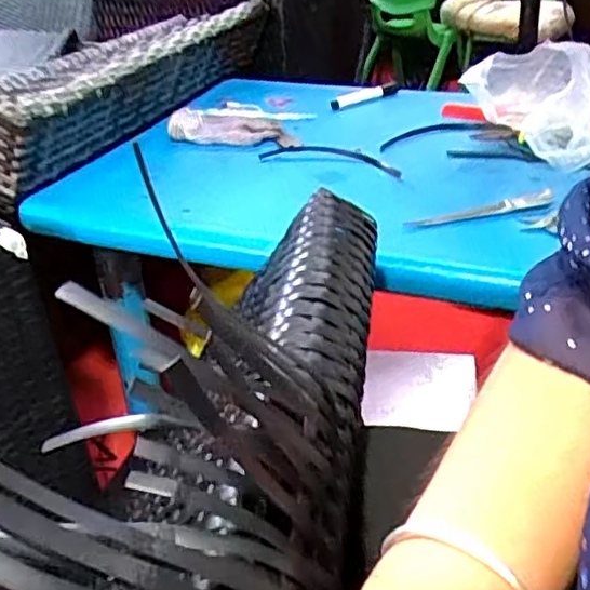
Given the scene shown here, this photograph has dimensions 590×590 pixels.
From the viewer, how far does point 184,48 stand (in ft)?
3.73

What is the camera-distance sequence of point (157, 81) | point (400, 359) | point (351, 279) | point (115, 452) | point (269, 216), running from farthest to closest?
point (400, 359), point (115, 452), point (157, 81), point (269, 216), point (351, 279)

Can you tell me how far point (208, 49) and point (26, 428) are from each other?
70.3 cm

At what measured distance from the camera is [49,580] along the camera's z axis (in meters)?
0.23

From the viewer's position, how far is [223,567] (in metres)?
0.27

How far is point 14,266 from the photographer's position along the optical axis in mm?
813

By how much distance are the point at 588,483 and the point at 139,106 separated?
3.176ft

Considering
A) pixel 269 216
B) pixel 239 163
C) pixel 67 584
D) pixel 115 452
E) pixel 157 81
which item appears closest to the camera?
pixel 67 584

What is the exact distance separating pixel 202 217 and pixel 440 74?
210.4 cm

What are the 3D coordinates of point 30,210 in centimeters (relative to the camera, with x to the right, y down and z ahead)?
(-32.8, -10.5, 86.8)

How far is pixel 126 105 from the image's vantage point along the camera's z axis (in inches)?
40.95

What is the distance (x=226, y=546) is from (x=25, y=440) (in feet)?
2.33

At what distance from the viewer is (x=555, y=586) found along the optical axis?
0.25m

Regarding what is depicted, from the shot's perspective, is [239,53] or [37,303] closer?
[37,303]

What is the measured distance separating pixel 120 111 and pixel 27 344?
1.235 ft

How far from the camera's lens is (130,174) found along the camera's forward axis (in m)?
1.01

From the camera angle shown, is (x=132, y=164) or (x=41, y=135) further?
(x=132, y=164)

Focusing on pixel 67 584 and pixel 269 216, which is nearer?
pixel 67 584

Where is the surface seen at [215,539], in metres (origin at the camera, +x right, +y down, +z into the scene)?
(-0.032, 0.099, 0.274)

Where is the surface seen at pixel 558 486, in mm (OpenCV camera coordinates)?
(105, 76, 267)

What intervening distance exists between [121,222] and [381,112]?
481 mm

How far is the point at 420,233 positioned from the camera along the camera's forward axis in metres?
0.76

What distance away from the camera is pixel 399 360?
1.42 metres
